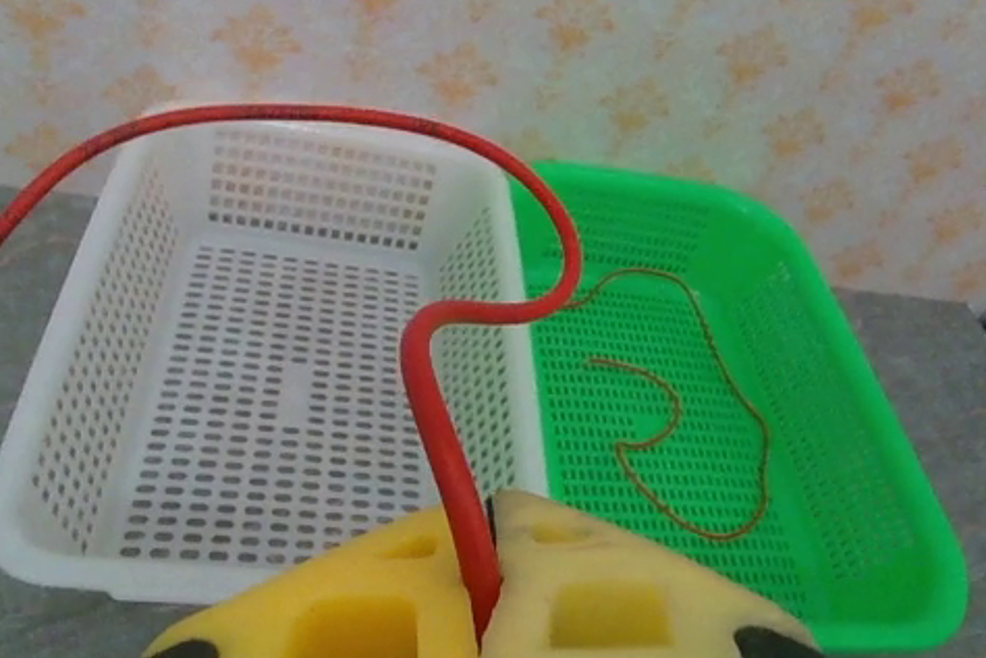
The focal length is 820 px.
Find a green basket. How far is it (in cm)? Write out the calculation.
Position in the image: (856, 546)
Opposite edges: (576, 166), (820, 645)
Size in the image = sqrt((820 - 576)^2 + (645 - 166)^2) = 538 px
Actual size: about 37.3 cm
Depth = focal length * actual size / size in the image = 820 * 37.3 / 538 = 56.9 cm
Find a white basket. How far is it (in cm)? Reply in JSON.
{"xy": [210, 432], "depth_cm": 51.2}
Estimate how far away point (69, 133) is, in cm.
59.6
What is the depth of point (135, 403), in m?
0.51
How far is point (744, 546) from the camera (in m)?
0.56
